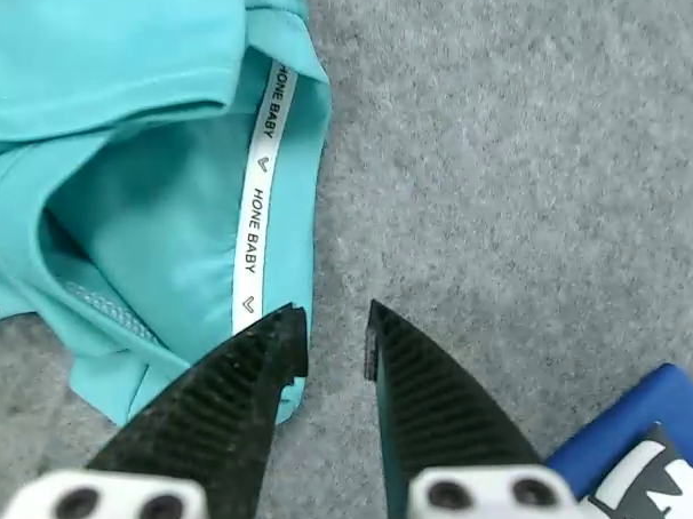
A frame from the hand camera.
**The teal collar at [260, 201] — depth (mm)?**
194mm

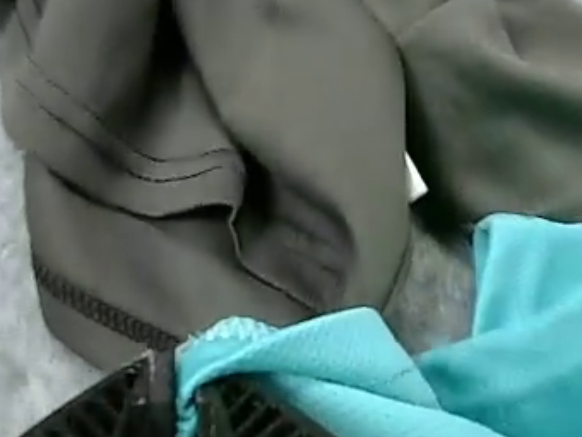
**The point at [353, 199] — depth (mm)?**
182mm

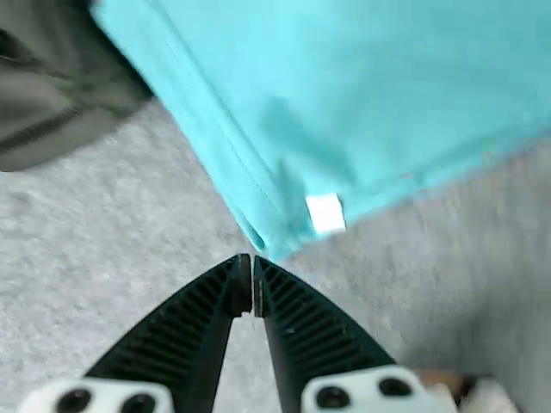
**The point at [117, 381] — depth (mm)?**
76mm

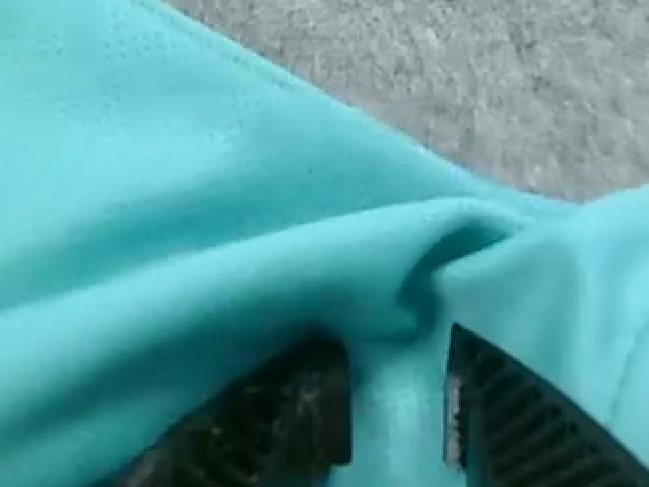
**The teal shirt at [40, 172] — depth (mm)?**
136mm

